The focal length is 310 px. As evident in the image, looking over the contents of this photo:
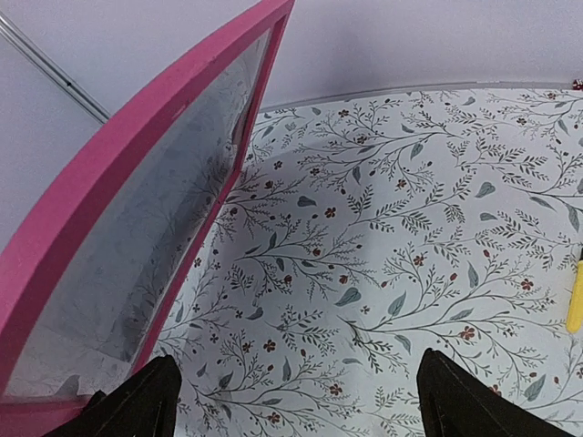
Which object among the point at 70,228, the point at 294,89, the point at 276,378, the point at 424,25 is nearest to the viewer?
the point at 70,228

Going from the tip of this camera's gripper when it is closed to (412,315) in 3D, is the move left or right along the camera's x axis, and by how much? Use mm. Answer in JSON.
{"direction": "right", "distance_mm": 135}

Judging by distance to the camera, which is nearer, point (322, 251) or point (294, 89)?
point (322, 251)

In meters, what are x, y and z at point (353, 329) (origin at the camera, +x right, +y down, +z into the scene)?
(0.072, 0.133, 0.347)

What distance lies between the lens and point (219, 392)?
373 millimetres

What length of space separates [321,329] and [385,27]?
0.446 m

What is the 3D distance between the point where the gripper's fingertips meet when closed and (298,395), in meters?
0.291

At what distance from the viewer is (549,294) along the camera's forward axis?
26.0cm

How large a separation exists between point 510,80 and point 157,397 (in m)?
0.593

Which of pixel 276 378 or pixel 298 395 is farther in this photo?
pixel 276 378

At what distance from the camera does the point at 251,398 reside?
0.353 metres

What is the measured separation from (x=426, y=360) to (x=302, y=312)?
0.999 ft

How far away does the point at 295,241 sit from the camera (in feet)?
1.436

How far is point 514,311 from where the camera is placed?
10.75 inches

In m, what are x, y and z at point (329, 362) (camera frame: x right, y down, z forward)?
(0.043, 0.173, 0.339)

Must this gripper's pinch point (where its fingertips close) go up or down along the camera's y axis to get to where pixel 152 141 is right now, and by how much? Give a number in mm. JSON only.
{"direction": "up", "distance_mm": 91}

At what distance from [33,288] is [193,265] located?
42.3cm

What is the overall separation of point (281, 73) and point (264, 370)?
1.633ft

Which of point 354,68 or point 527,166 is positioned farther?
point 354,68

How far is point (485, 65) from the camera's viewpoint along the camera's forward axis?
0.403 metres

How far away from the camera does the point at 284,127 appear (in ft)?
1.839

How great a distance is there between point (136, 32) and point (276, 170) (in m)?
0.404

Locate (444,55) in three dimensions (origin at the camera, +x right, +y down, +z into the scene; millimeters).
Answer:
(245, -262, 415)

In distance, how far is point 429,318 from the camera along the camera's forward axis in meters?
0.315

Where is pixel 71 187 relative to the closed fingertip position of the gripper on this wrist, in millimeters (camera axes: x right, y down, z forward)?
(-93, -65, 12)

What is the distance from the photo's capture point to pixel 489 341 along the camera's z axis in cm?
27.2

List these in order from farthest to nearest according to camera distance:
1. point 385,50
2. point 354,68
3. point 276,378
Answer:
point 354,68 → point 385,50 → point 276,378
